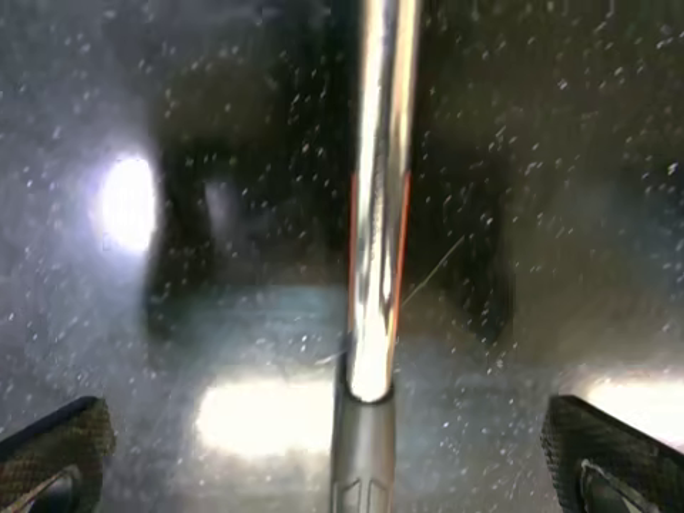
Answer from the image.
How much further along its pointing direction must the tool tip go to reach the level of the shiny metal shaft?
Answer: 0.7 centimeters
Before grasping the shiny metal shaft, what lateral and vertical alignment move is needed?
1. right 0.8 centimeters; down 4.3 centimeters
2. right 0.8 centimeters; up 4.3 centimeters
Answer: 2. right 0.8 centimeters; up 4.3 centimeters
